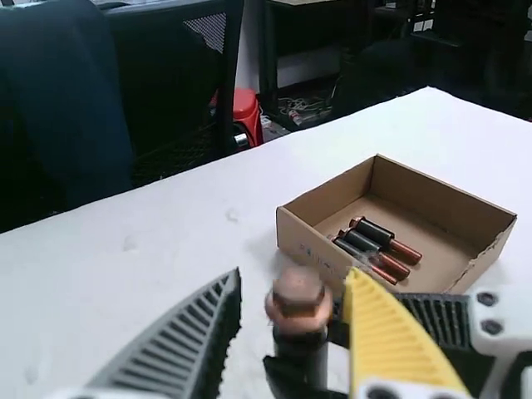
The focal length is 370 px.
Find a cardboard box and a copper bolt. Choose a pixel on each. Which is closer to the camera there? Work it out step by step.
Cardboard box: at (459, 230), depth: about 45.2 cm
Copper bolt: at (298, 305), depth: about 12.9 cm
Compare the depths: 12.9 < 45.2
Closer: copper bolt
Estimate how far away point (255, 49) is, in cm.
245.0
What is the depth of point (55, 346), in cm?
36.0
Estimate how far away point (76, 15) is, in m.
0.579
